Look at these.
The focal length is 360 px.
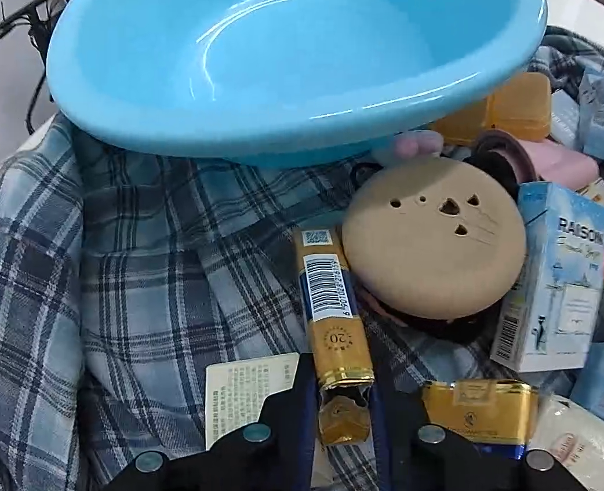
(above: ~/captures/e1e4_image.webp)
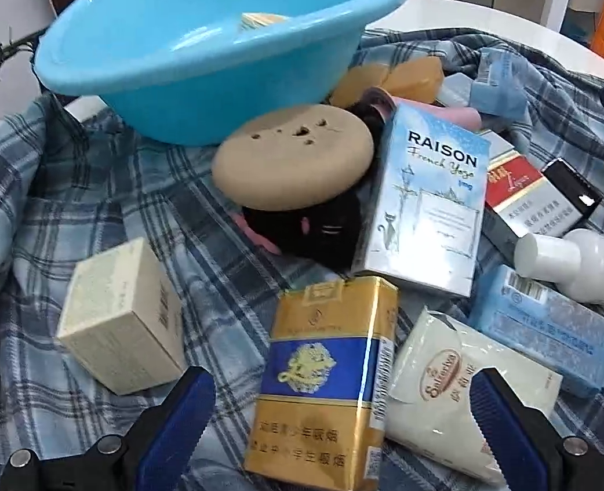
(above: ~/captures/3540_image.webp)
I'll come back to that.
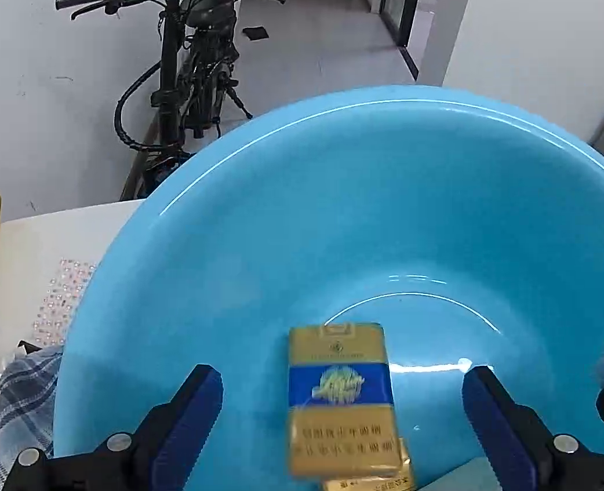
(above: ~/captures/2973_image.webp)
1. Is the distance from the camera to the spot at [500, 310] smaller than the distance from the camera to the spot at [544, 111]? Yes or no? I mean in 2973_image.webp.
yes
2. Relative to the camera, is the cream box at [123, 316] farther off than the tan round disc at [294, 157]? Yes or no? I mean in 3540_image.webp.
no
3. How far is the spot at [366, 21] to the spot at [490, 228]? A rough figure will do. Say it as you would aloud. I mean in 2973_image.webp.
two hundred eighty-six centimetres
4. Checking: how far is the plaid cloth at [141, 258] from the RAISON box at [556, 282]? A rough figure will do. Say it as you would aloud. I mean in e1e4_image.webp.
twenty-two centimetres
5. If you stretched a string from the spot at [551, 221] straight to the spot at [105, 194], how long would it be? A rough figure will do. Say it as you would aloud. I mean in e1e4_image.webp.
twenty-seven centimetres
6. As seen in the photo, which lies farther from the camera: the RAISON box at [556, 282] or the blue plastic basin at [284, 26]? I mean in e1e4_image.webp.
the blue plastic basin
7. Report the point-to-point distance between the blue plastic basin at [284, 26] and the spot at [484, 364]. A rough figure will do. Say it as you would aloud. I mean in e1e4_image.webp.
thirty-one centimetres
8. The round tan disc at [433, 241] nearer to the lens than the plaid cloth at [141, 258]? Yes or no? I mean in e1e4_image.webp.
yes
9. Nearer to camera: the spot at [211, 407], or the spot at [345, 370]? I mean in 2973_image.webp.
the spot at [211, 407]
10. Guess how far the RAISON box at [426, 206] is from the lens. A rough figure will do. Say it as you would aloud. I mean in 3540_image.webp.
sixteen centimetres
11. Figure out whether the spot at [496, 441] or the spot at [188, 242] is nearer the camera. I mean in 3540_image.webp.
the spot at [496, 441]
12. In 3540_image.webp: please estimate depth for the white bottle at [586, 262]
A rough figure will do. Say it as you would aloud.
thirteen centimetres
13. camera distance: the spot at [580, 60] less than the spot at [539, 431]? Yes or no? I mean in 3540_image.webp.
no
